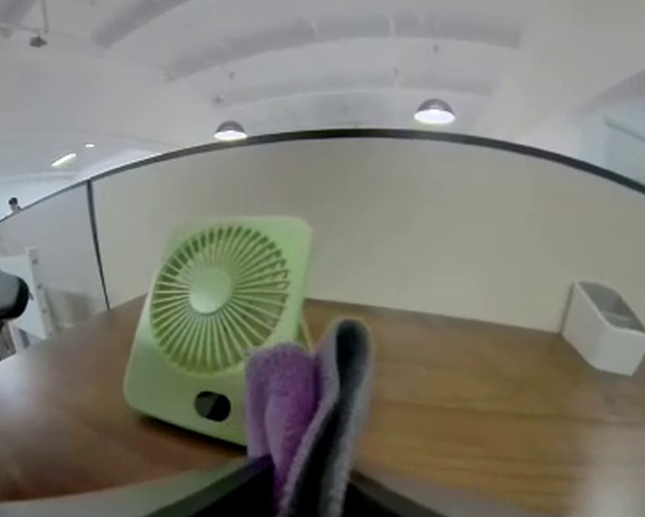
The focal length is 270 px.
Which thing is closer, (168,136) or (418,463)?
(418,463)

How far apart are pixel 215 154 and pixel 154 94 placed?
16.678 ft

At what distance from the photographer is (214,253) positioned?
7.54 inches

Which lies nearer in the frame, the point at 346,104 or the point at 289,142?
the point at 289,142

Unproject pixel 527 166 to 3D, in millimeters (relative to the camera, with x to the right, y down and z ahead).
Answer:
(293, -145, 341)

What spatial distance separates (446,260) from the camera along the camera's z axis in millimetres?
387

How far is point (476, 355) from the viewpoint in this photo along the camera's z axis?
275 mm

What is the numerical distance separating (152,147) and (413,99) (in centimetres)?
479.1

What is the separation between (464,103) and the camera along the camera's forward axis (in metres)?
4.427

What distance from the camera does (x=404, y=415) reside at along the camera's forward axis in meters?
0.180

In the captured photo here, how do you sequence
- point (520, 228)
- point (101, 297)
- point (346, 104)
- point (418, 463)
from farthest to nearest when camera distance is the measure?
1. point (346, 104)
2. point (101, 297)
3. point (520, 228)
4. point (418, 463)

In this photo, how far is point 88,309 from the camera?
64.2 cm

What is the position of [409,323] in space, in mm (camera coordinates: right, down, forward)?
(125, 89, 360)

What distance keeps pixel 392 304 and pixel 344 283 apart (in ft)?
0.275

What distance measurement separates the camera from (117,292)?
585 millimetres

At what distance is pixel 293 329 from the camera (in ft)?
0.529

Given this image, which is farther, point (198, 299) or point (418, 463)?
point (198, 299)

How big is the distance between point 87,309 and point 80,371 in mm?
647

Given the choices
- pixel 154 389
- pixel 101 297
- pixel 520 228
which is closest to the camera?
pixel 154 389

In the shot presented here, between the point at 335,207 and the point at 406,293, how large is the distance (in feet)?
0.567

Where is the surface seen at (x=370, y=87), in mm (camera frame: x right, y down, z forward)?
(899, -3172, 4713)

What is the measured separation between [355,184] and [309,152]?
0.088 meters

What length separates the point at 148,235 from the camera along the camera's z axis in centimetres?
52.5
